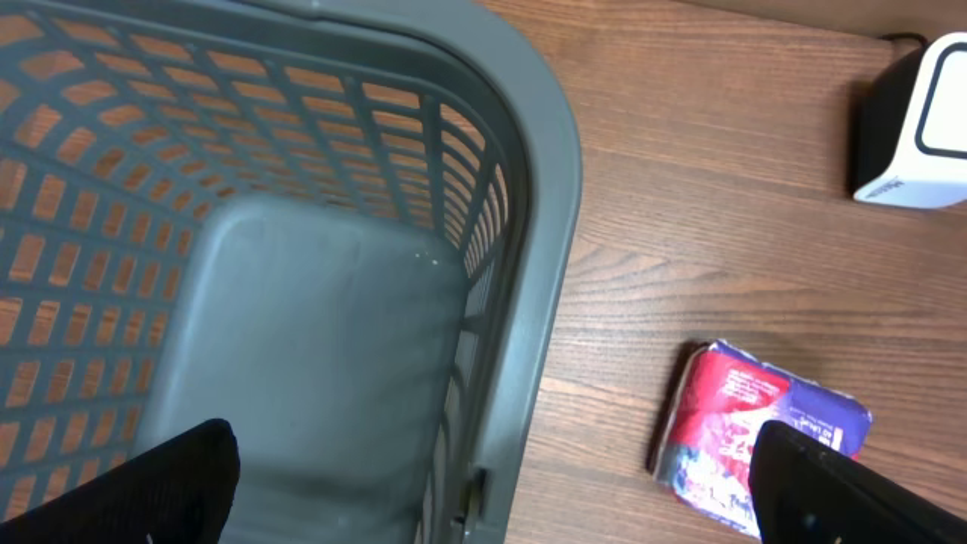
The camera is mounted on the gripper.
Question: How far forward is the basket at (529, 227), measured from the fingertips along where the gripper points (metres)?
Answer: 0.071 meters from the fingertips.

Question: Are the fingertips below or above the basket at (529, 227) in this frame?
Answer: The fingertips appear below the basket at (529, 227) in the frame.

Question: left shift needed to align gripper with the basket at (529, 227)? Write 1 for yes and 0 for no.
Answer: 0

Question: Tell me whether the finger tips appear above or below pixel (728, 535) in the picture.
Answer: In the picture, the finger tips are above pixel (728, 535).

